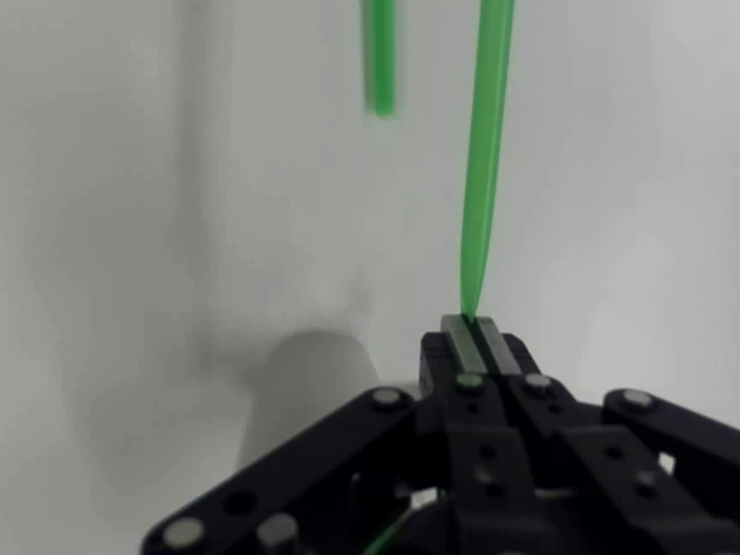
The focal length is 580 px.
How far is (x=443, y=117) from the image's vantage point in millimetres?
245

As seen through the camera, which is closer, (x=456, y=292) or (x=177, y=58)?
(x=177, y=58)

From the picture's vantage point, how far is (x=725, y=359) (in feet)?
1.139

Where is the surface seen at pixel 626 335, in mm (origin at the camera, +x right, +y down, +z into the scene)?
(142, 32, 328)

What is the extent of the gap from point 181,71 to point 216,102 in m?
0.017

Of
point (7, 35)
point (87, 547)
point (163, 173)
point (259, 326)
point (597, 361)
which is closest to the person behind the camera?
point (7, 35)

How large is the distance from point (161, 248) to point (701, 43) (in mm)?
244

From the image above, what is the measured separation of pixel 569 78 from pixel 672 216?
0.094m

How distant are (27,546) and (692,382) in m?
0.428

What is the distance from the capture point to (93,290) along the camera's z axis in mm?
271

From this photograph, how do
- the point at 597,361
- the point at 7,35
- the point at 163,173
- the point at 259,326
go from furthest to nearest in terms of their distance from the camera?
the point at 597,361
the point at 259,326
the point at 163,173
the point at 7,35

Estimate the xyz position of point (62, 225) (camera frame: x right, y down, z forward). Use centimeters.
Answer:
(-13.4, -2.2, 25.1)

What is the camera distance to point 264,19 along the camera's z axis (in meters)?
0.216

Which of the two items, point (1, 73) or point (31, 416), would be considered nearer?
point (1, 73)

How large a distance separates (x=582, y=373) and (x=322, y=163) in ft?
0.651

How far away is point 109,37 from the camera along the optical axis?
0.213 metres

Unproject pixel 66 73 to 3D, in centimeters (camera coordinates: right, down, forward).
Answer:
(-11.4, -7.7, 21.8)

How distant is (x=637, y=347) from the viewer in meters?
0.334

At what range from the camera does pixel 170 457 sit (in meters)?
0.338

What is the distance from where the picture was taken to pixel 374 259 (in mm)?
281

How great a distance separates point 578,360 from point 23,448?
1.037ft

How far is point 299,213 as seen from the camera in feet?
0.859
